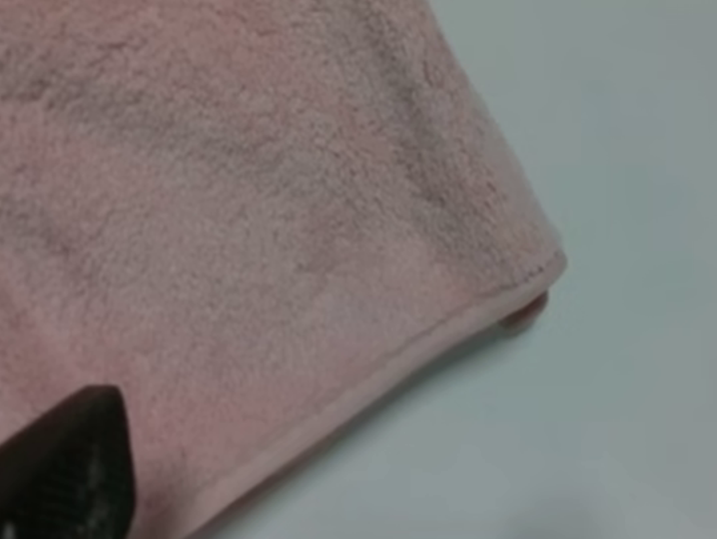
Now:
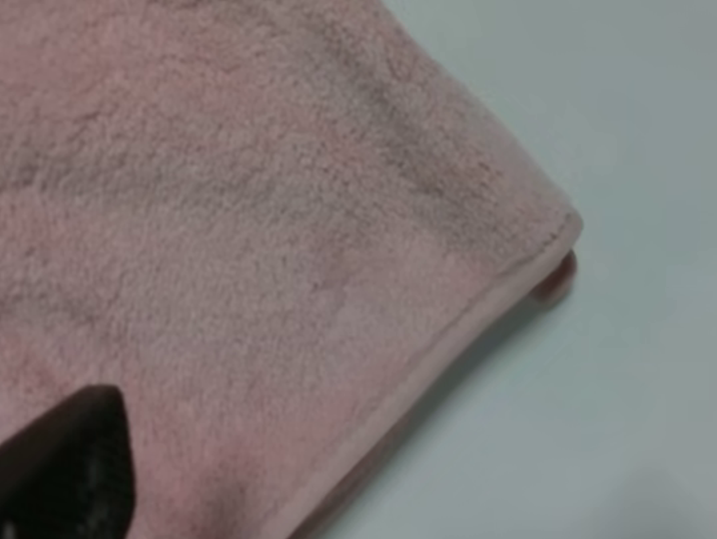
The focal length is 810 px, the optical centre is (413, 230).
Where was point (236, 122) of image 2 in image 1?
[260, 86]
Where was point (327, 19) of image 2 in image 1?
[374, 7]
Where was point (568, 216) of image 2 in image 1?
[556, 254]
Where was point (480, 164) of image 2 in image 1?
[488, 184]
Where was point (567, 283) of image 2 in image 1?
[531, 318]
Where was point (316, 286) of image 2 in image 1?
[300, 266]
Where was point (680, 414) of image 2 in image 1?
[608, 462]
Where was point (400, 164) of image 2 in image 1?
[409, 166]
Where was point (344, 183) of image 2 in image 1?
[351, 172]
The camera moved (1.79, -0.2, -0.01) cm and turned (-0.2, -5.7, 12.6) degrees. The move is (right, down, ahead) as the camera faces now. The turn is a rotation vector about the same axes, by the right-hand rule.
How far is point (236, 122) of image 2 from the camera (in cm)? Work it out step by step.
In image 1: (260, 86)
Lens distortion: small
Without the rotation = (260, 86) rotated by (0.2, 5.7, -12.6) degrees = (314, 113)
Disparity in x = 314 - 236 = 78 px
Pixels from centre = 314 - 413 = -99 px
Depth = (focal length · move right - pixels from centre · move ahead) / disparity = (810 · 1.79 - (-99) · (-0.01)) / 78 = (1449.9 - 0.99) / 78 = 1448.91 / 78 = 18.6 cm
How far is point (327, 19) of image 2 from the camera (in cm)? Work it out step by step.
In image 1: (374, 7)
Lens distortion: small
Without the rotation = (374, 7) rotated by (0.2, 5.7, -12.6) degrees = (406, 10)
Disparity in x = 406 - 327 = 79 px
Pixels from centre = 406 - 413 = -7 px
Depth = (focal length · move right - pixels from centre · move ahead) / disparity = (810 · 1.79 - (-7) · (-0.01)) / 79 = (1449.9 - 0.07) / 79 = 1449.83 / 79 = 18.4 cm
